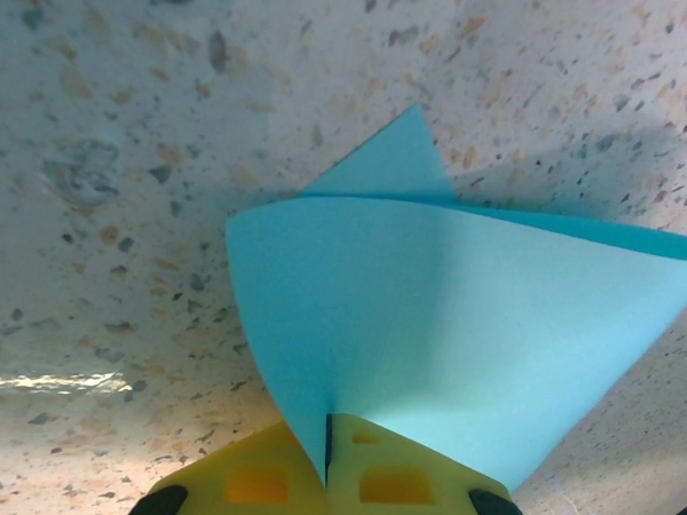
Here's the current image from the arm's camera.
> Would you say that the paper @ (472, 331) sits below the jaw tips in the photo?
No.
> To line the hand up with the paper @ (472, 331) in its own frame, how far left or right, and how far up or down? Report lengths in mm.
Move 29 mm right and 22 mm up.
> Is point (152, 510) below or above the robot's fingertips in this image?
In the image, point (152, 510) is below the robot's fingertips.
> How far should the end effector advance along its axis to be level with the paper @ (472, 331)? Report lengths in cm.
Estimated 0.7 cm.
